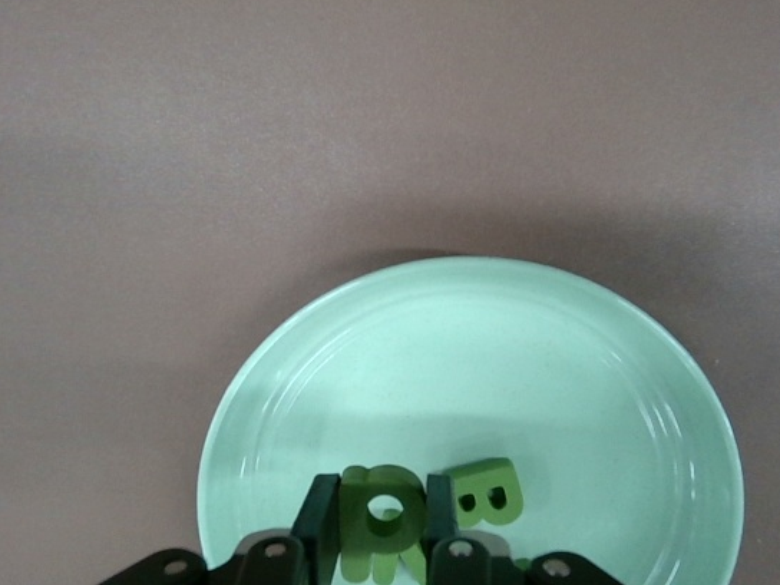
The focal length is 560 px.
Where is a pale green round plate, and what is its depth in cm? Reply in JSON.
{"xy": [435, 364], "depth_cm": 21.6}
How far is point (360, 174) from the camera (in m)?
0.206
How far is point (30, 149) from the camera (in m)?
0.207
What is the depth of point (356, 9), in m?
0.195
